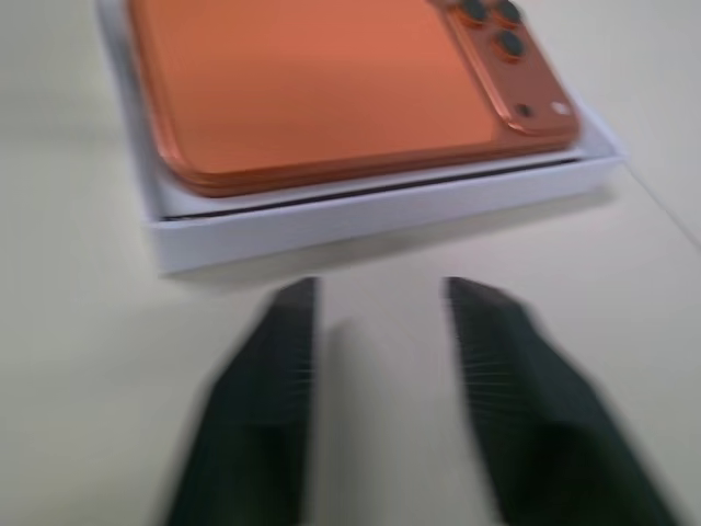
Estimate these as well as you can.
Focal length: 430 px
Operator: In terms of distance to the camera, which is greater: the open white box at (372, 214) or pixel (218, 197)?
Robot: The open white box at (372, 214)
Operator: Depth reading at pixel (473, 173)?
Robot: 15.0cm
Operator: depth of pixel (569, 136)
Robot: 16.6cm
Operator: Given pixel (330, 250) and pixel (503, 208), return the one closer to the camera.
Robot: Pixel (330, 250)
Operator: please estimate depth for pixel (477, 119)
Robot: 15.1cm
Operator: Compute the norm of the vector from pixel (431, 214) to the open white box at (372, 214).
Robot: 2.8cm
Operator: Where along the depth axis is pixel (431, 214), counting from the camera?
Robot: 15.0cm
Operator: If I drew a straight line from pixel (330, 250) to pixel (473, 173), how long would it be?
Robot: 5.8cm
